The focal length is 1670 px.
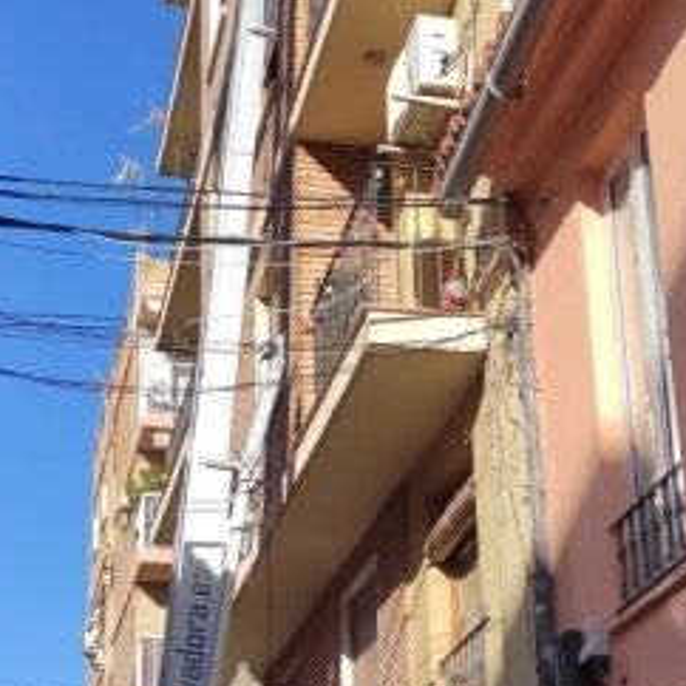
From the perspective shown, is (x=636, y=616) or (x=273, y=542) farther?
(x=273, y=542)

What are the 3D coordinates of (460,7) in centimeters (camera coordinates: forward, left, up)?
(1259, -87, 245)

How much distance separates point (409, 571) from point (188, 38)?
12.0m

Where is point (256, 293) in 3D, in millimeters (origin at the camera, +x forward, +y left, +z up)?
(16419, 841, 472)

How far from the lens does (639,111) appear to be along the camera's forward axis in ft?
29.8

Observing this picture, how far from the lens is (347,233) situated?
42.1 feet

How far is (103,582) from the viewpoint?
41084 millimetres

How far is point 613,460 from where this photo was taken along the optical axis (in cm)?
891

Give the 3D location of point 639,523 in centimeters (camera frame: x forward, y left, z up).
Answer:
(846, -152, -92)

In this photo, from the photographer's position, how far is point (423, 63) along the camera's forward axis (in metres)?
12.0

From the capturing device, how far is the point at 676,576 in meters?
7.75

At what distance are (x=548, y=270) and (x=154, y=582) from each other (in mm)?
22808

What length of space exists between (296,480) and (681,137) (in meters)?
5.60

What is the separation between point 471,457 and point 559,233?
6.95 feet

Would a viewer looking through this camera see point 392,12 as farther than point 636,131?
Yes

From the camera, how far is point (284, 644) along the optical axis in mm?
16802

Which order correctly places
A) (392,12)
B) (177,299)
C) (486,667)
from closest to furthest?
(486,667)
(392,12)
(177,299)

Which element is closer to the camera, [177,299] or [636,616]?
[636,616]

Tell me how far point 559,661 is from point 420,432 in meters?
3.49

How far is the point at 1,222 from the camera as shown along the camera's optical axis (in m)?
9.89

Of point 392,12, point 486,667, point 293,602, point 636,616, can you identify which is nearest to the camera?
point 636,616

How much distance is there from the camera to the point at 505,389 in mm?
10426

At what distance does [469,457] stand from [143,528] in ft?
64.1
